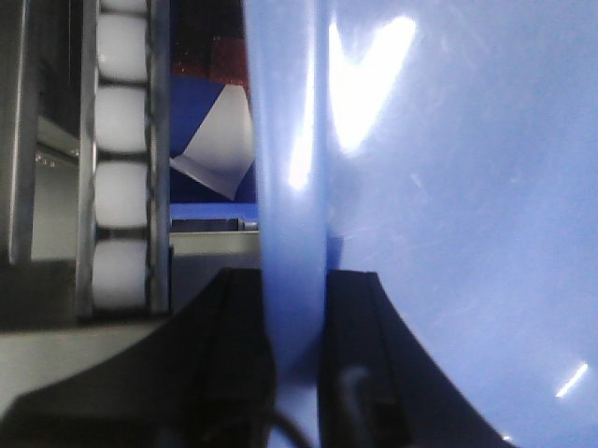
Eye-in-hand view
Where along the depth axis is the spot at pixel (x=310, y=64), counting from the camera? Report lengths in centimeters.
roughly 8.6 centimeters

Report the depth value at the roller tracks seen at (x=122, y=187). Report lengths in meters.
roughly 0.208 meters

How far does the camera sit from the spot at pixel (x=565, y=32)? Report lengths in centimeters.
roughly 14.8 centimeters

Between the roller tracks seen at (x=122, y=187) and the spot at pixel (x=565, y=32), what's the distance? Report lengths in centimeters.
roughly 18.0 centimeters

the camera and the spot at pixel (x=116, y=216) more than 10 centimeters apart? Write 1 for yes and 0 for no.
1

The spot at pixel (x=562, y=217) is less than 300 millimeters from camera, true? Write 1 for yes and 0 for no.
1

